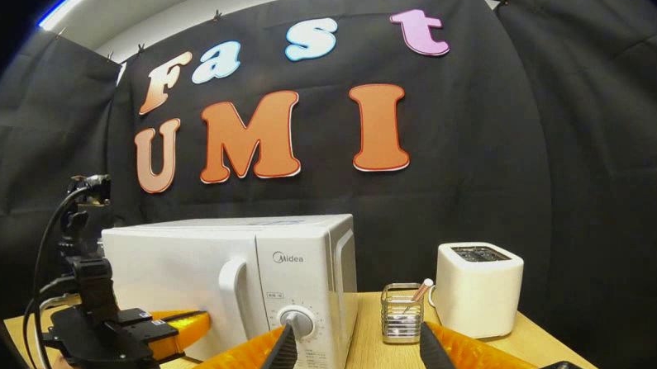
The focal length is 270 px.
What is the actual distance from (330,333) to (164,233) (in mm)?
251

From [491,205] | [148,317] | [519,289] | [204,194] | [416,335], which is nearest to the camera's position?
[148,317]

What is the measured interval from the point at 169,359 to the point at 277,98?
2.562 ft

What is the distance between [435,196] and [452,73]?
443mm

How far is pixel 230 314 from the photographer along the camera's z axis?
0.795ft

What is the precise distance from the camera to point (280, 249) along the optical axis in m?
0.27

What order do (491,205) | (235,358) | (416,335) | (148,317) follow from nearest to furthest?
(235,358), (148,317), (416,335), (491,205)

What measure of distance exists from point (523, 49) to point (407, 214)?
0.83m

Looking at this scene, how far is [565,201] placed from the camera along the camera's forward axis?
0.51 m

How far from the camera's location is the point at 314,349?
253mm

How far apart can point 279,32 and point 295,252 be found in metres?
0.92

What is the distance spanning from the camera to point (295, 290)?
0.26 meters

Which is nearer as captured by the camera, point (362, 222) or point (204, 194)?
point (362, 222)

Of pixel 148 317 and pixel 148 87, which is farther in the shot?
pixel 148 87

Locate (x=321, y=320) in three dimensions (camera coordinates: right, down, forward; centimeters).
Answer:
(-1.0, 16.8, 25.4)

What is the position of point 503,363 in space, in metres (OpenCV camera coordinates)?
(0.077, 0.089, 0.071)

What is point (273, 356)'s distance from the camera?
0.345ft

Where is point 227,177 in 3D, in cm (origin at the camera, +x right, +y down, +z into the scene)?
(-31.6, -2.9, 78.5)

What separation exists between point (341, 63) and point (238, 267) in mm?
742

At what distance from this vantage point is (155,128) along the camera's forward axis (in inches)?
34.30

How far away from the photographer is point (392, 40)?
0.73 m

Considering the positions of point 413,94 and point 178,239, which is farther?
point 413,94

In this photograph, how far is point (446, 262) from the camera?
1.335 ft
